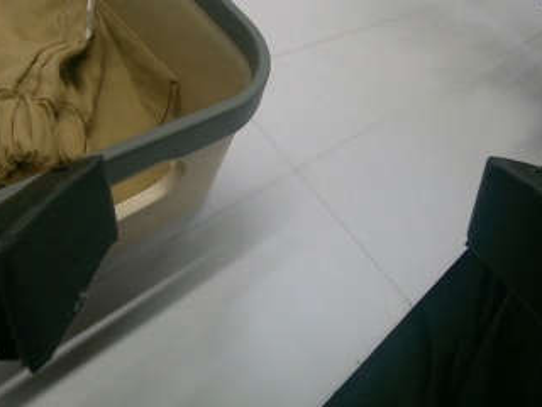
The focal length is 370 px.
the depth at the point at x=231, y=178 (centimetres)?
about 21.4 centimetres
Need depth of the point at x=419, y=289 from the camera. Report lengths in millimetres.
about 215 millimetres
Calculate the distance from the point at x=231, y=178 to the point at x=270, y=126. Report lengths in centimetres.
about 5.3 centimetres
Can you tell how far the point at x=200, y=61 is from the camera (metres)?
about 0.176 metres
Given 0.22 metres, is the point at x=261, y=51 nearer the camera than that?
yes
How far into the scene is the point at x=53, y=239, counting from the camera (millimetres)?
about 66 millimetres
